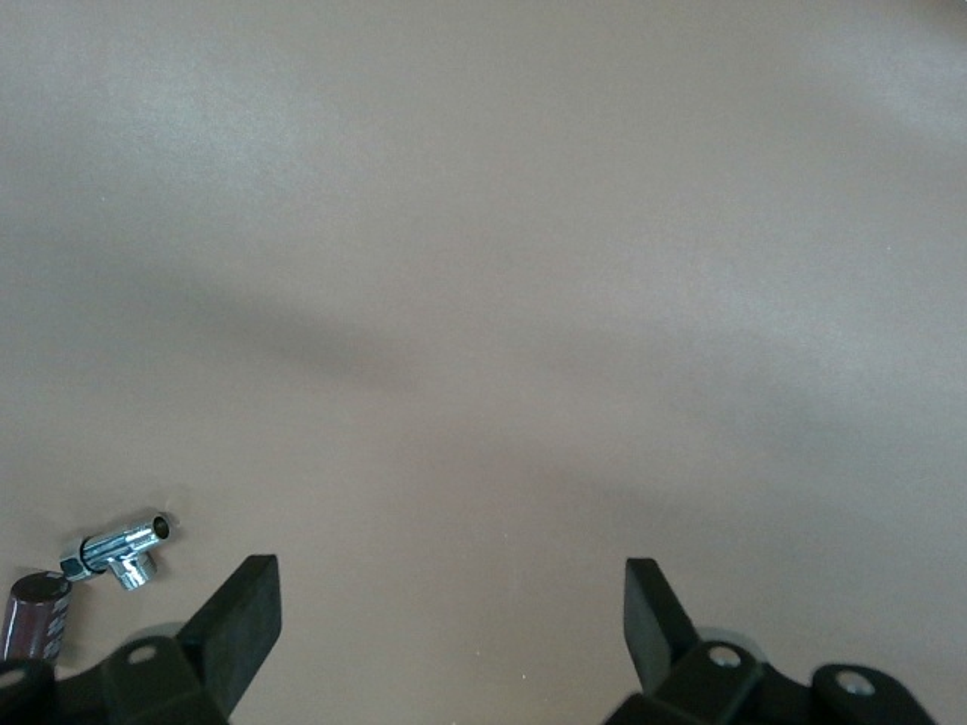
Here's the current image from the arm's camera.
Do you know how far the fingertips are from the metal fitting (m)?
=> 0.279 m
